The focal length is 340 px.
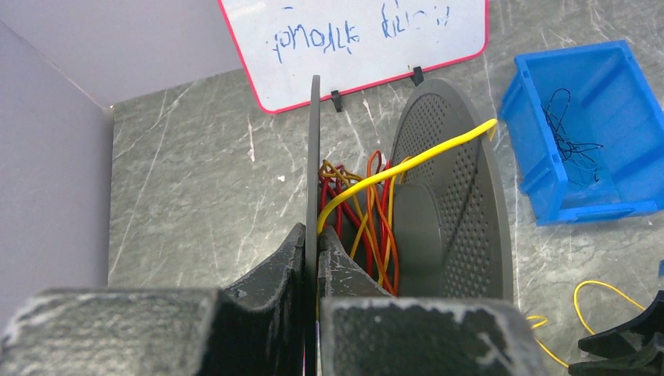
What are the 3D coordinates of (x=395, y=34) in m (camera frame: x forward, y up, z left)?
(0.566, 0.262, -0.107)

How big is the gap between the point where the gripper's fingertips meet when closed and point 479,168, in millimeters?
77

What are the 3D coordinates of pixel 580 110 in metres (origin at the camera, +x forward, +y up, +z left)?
(0.560, 0.133, -0.418)

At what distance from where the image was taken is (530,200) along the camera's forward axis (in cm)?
51.4

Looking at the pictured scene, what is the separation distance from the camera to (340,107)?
618 mm

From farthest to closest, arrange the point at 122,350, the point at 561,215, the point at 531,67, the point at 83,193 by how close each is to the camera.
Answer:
the point at 83,193 → the point at 531,67 → the point at 561,215 → the point at 122,350

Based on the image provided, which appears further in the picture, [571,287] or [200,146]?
[200,146]

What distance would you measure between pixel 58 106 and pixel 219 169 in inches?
12.02

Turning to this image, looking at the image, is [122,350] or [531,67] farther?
[531,67]

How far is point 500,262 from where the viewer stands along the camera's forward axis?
132 millimetres

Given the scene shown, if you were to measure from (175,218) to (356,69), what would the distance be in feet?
1.349

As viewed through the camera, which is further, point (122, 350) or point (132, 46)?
point (132, 46)

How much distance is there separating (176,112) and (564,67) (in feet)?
2.257

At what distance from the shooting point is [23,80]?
1.777 ft

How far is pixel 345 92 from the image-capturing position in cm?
61.4

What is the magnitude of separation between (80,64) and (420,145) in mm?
700

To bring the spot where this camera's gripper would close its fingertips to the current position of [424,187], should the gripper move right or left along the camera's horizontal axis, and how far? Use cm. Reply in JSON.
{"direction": "right", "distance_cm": 6.3}

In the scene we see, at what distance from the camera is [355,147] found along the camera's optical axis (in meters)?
0.597

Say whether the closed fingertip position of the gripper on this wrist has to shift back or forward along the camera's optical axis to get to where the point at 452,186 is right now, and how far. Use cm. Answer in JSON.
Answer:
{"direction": "forward", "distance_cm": 2.5}

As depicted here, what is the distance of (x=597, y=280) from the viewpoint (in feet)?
1.545

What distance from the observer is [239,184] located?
0.599 metres

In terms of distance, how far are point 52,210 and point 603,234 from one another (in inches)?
33.01

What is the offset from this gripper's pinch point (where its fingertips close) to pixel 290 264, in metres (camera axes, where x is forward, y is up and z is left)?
(-0.052, -0.004, 0.005)

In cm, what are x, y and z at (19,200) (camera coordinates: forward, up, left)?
(47.7, -1.4, 44.4)

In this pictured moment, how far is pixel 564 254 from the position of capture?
1.603ft

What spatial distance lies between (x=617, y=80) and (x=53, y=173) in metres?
0.883

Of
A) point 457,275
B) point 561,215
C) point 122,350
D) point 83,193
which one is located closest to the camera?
point 122,350
